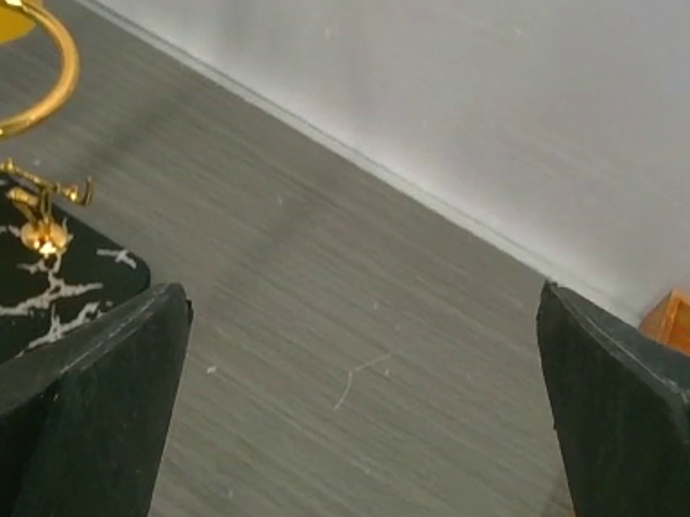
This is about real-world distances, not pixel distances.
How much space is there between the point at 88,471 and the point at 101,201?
1.374 ft

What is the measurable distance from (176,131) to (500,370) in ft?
0.989

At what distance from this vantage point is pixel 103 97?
55.2cm

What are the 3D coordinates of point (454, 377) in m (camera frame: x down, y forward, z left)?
(0.079, 0.471, -0.073)

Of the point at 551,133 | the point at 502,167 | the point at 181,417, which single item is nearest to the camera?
the point at 181,417

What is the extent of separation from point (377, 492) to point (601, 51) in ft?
0.990

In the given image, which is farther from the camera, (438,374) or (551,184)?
(551,184)

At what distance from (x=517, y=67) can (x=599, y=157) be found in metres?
0.085

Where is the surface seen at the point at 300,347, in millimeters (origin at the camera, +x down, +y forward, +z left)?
(57, 461, 28)

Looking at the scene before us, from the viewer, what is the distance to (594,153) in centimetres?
48.0

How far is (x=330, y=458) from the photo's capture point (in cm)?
42.3

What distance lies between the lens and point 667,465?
3.40 inches

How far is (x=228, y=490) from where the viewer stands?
401 mm

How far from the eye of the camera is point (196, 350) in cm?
44.6

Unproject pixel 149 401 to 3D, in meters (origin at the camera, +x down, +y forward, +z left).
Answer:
(0.026, 0.130, 0.035)

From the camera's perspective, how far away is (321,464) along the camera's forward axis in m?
0.421

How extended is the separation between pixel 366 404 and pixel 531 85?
0.785ft

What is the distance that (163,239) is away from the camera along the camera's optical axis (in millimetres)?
487

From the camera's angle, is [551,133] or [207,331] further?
[551,133]

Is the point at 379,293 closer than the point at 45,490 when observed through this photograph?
No

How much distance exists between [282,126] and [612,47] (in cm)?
26.3

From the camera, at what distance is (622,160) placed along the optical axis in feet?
1.548

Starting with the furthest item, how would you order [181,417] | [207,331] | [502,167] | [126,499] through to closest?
[502,167] → [207,331] → [181,417] → [126,499]
